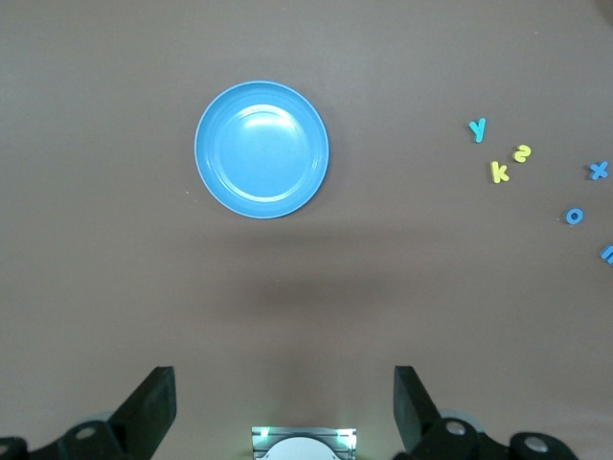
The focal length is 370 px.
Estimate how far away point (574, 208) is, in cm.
57.4
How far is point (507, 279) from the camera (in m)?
0.604
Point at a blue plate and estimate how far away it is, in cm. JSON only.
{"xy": [261, 149], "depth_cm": 55.9}
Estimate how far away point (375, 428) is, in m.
0.679
